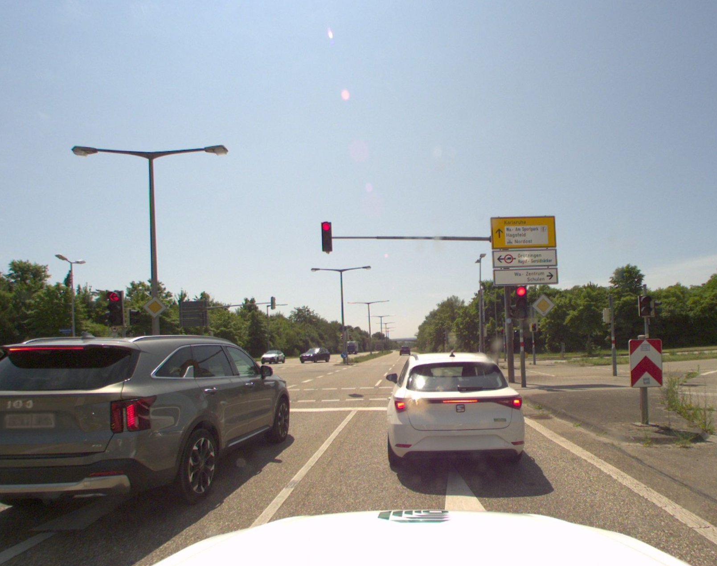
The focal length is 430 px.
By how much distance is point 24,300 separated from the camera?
5428cm

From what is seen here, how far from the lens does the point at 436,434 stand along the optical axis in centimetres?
456

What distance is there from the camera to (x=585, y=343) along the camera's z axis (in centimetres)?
5385

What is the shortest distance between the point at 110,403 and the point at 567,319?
47472mm

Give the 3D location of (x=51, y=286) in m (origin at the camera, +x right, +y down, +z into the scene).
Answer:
(-33.20, 0.79, 52.12)

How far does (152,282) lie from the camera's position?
6817 cm

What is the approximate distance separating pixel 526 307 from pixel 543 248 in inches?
139

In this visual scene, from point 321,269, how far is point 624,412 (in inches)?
1404

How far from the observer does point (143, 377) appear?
398cm

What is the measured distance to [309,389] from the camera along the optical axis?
1634cm

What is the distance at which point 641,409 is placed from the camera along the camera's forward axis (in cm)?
770

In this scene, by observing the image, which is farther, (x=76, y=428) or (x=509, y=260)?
(x=509, y=260)

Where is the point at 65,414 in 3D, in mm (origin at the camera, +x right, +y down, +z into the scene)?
(-2414, 1099, 3795)

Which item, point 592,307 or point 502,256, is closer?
point 502,256

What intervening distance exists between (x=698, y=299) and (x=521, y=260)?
169 feet

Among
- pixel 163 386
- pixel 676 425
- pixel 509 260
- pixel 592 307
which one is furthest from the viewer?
pixel 592 307

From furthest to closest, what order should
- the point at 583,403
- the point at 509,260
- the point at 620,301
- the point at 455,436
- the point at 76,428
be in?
the point at 620,301 → the point at 509,260 → the point at 583,403 → the point at 455,436 → the point at 76,428

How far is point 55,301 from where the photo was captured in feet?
166

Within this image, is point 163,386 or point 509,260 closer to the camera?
point 163,386

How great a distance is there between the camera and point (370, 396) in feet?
43.3

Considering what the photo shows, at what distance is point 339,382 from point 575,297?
45.6m

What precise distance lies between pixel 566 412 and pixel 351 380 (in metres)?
12.7

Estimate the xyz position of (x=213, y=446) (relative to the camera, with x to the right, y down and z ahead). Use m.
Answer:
(-1.53, 1.73, 4.62)
